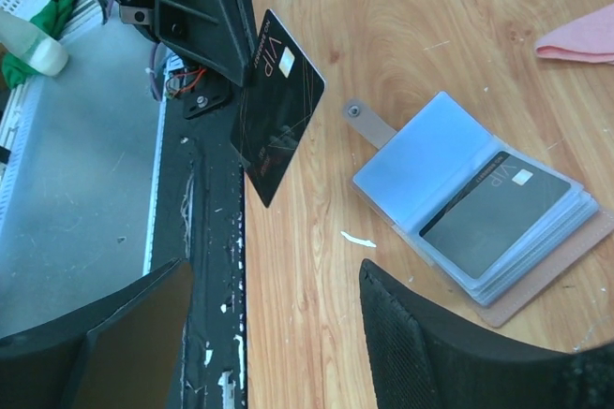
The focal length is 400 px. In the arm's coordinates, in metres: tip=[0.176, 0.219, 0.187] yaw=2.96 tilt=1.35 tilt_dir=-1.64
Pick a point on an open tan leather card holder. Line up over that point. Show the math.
Open tan leather card holder: pixel (427, 155)
Where the gripper would land: (389, 338)
Error right in the picture ~ 0.049 m
Error up in the picture ~ 0.126 m
Picture right, in the arm's axes = (cos(yaw), sin(yaw)) = (cos(2.96), sin(2.96)) = (-0.984, 0.181)
Picture up, in the arm's axes = (-sin(yaw), cos(yaw)) = (-0.181, -0.984)
Move = error right * picture right + error up * picture up = 0.049 * (-0.984, 0.181) + 0.126 * (-0.181, -0.984) = (-0.071, -0.115) m
Goal = tip + move = (0.176, 0.219) + (-0.071, -0.115) = (0.105, 0.104) m
Distance to move = sqrt((-0.071)**2 + (-0.115)**2) = 0.135 m
Already lined up (within 0.02 m)? 0.135 >= 0.02, so no
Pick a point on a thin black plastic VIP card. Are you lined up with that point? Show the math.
Thin black plastic VIP card: pixel (277, 105)
Where the gripper would land: (389, 338)
Error right in the picture ~ 0.000 m
Error up in the picture ~ 0.080 m
Picture right, in the arm's axes = (cos(yaw), sin(yaw)) = (cos(2.96), sin(2.96)) = (-0.984, 0.181)
Picture up, in the arm's axes = (-sin(yaw), cos(yaw)) = (-0.181, -0.984)
Move = error right * picture right + error up * picture up = 0.000 * (-0.984, 0.181) + 0.080 * (-0.181, -0.984) = (-0.014, -0.079) m
Goal = tip + move = (0.176, 0.219) + (-0.014, -0.079) = (0.162, 0.140) m
Distance to move = sqrt((-0.014)**2 + (-0.079)**2) = 0.080 m
Lined up (within 0.02 m)? 0.080 >= 0.02, so no
